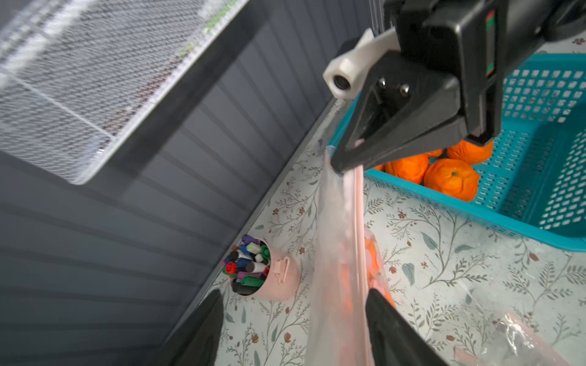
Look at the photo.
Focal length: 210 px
Question: Do we move right or left to line up with the pen cup at pixel (279, 286)?
Answer: left

Question: What's the lateral misalignment of the orange at pixel (452, 178) relative to the jaws?
Answer: 247 millimeters to the right

Question: What's the along-axis gap between the gripper tips and the orange at pixel (452, 178)?
Answer: about 223 millimeters

